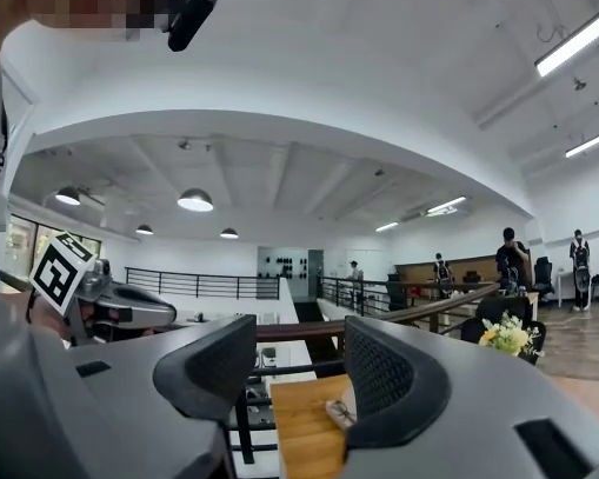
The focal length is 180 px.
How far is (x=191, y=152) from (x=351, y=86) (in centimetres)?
325.2

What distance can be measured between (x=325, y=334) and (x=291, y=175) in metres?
4.061

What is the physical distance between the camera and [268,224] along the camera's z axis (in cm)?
653.2

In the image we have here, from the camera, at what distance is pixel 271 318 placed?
6.309 metres

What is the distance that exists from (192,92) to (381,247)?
314.09 inches

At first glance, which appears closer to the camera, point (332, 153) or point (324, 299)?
point (332, 153)

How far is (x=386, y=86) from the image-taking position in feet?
4.098

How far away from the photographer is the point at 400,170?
11.590 feet

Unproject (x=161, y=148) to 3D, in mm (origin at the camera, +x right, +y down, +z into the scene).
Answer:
(-2717, -1729, 2751)

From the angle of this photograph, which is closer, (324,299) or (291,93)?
(291,93)

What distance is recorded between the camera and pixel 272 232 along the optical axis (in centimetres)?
653.8

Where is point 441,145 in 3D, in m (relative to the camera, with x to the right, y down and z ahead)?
(1.384, -0.900, 1.307)

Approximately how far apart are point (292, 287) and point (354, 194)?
448.6cm

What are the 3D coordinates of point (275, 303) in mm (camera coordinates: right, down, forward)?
(-884, 2382, 6498)

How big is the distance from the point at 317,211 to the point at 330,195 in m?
1.344

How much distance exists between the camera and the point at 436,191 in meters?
4.100

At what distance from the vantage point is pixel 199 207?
2467 mm

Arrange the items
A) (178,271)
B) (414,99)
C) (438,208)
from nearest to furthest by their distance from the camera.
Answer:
1. (414,99)
2. (438,208)
3. (178,271)

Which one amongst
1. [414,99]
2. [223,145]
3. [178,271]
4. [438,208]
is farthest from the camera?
[178,271]

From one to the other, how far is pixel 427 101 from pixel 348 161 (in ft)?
6.971

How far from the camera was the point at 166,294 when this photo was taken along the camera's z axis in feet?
17.907

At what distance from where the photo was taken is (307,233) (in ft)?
22.581

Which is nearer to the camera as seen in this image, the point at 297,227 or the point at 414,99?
the point at 414,99
